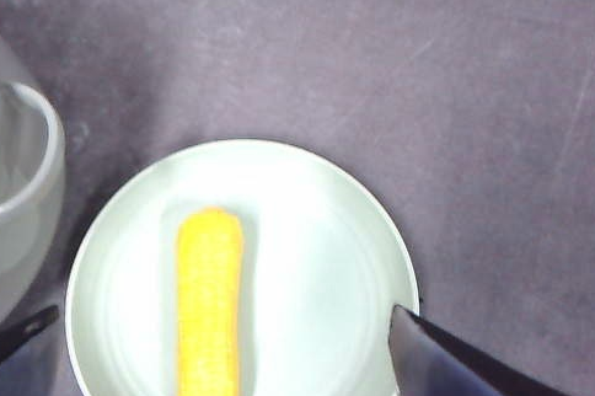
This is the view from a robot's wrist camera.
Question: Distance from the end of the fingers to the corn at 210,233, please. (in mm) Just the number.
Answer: 185

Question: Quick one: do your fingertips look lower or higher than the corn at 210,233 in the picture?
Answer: lower

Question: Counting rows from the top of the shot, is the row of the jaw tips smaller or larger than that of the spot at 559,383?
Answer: smaller

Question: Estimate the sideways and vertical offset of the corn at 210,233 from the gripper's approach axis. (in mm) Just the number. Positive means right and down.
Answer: (-9, 54)

